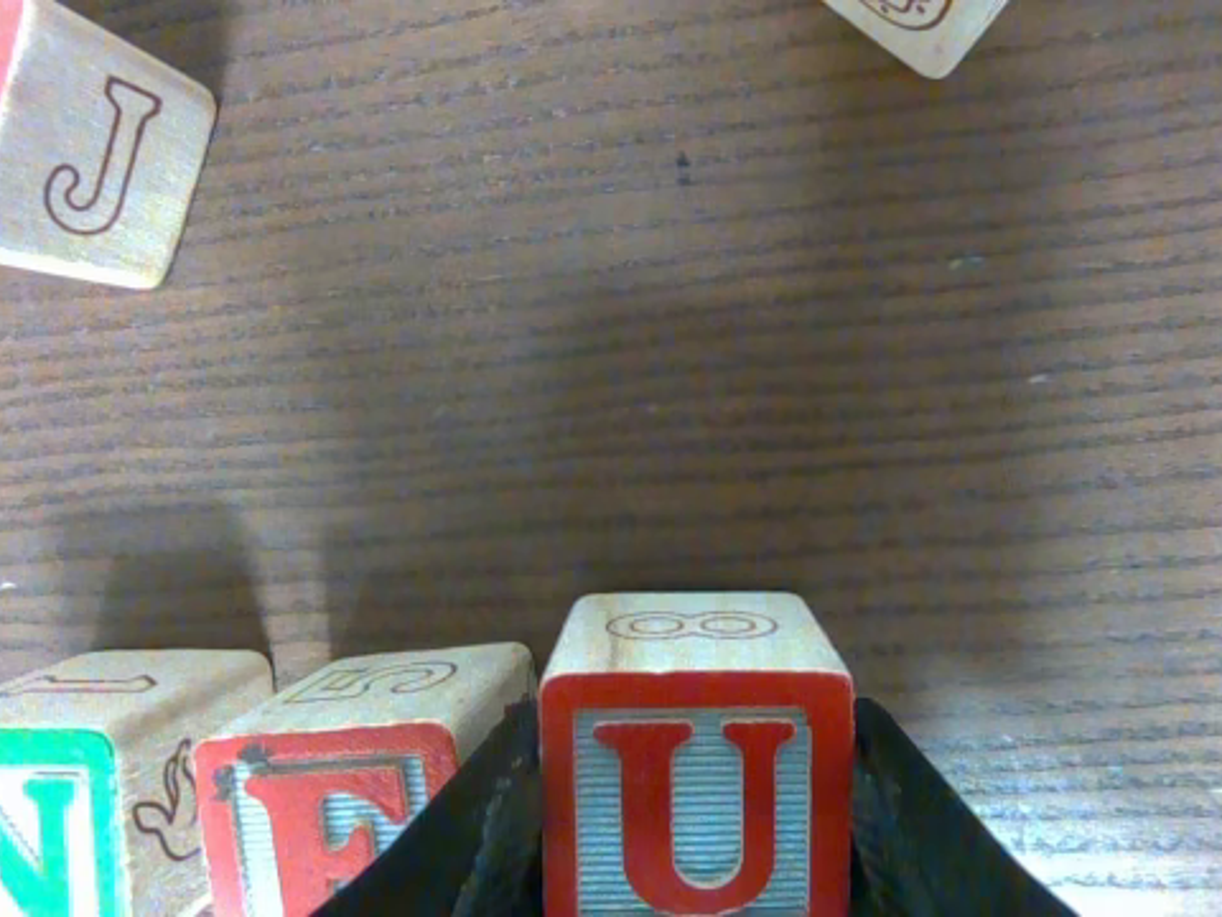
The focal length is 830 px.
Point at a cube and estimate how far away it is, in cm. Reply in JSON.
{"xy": [693, 689], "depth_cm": 7.8}
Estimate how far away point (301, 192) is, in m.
0.11
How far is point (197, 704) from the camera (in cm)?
10.3
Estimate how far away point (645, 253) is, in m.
0.11
